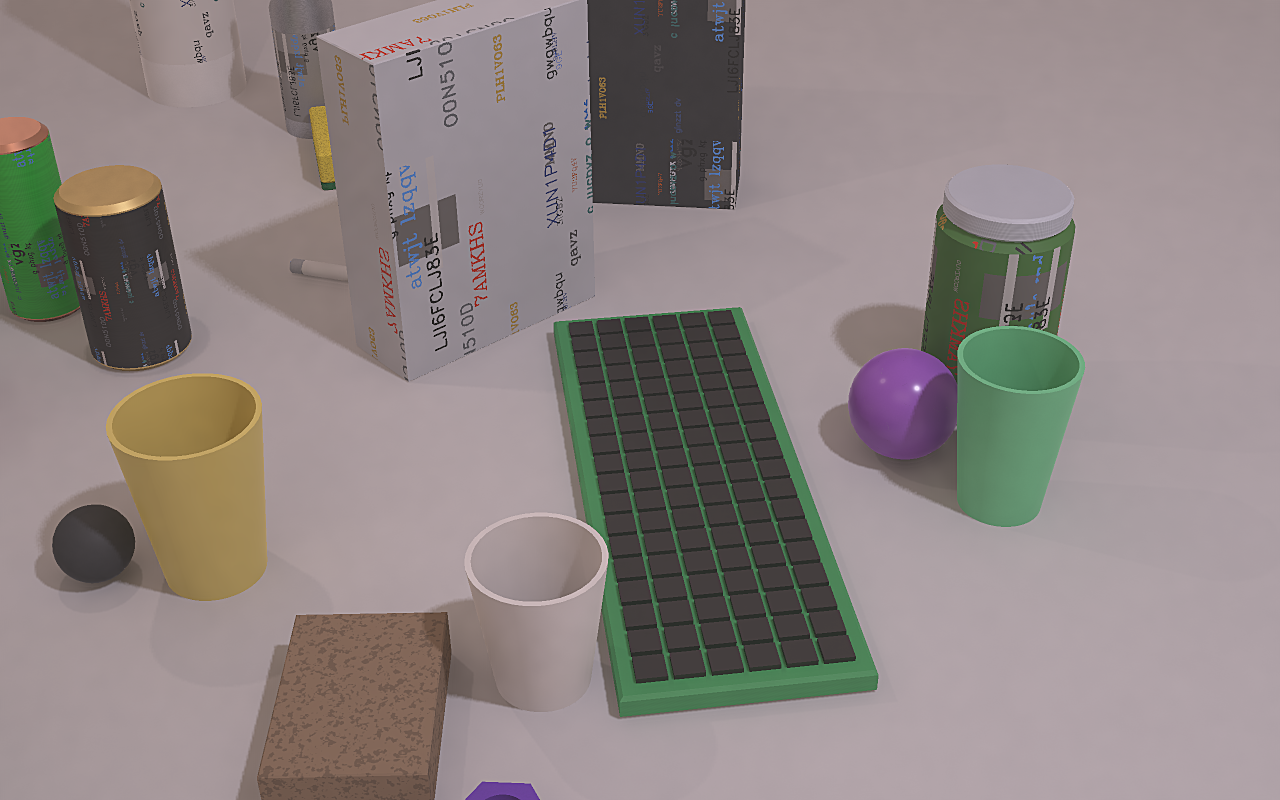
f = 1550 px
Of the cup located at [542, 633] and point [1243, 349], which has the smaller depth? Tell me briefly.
Should be the cup located at [542, 633].
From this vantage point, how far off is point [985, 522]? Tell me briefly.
Roughly 34.9 in.
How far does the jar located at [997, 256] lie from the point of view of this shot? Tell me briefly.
I'd estimate 35.1 in.
